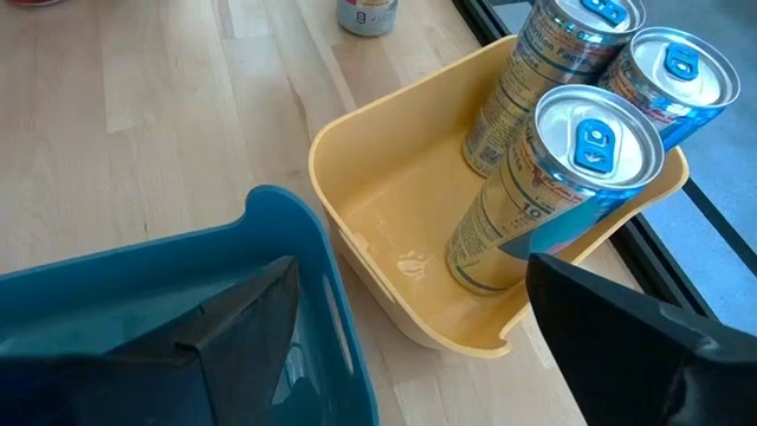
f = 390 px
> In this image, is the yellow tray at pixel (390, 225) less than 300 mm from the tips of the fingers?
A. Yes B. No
A
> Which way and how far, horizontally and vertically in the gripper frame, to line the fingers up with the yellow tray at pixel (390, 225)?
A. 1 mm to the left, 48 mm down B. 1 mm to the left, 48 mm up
A
